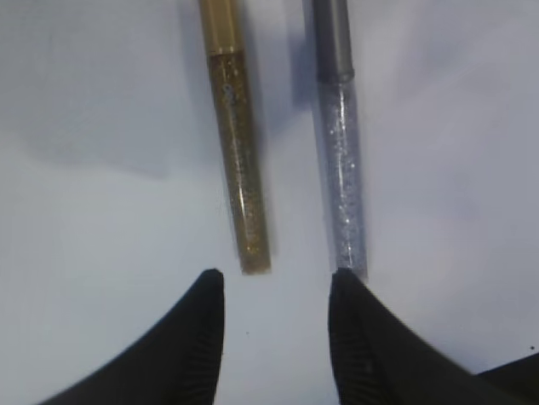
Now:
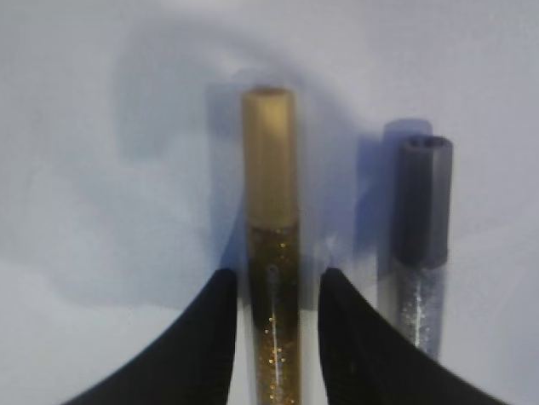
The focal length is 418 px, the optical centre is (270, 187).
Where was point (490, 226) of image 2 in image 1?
[389, 56]
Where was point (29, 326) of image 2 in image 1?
[57, 158]
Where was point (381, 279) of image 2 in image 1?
[313, 105]
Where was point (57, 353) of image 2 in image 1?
[80, 181]
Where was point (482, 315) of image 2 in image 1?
[394, 134]
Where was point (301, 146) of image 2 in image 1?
out of view
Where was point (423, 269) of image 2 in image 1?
[338, 85]
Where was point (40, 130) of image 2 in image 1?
out of view
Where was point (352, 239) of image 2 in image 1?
[289, 72]
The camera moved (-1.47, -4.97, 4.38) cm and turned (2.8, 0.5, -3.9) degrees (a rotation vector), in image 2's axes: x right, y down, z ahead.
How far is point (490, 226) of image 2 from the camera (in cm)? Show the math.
Same point in image 1: (389, 56)
Lens distortion: small
Without the rotation = (389, 56) rotated by (-2.8, -0.5, 3.9) degrees = (391, 86)
Shift in y = 86 - 226 = -140 px
Pixels from centre = 86 - 187 = -101 px
Depth = (focal length * move down - pixels from centre * move ahead) / shift = (418 * (-4.97) - (-101) * 4.38) / (-140) = (-2077.46 - (-442.38)) / (-140) = -1635.08 / (-140) = 11.7 cm
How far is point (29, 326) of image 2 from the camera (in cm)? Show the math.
Same point in image 1: (57, 158)
Lens distortion: small
Without the rotation = (57, 158) rotated by (-2.8, -0.5, 3.9) degrees = (55, 164)
Shift in y = 164 - 326 = -162 px
Pixels from centre = 164 - 187 = -23 px
Depth = (focal length * move down - pixels from centre * move ahead) / shift = (418 * (-4.97) - (-23) * 4.38) / (-162) = (-2077.46 - (-100.74)) / (-162) = -1976.72 / (-162) = 12.2 cm
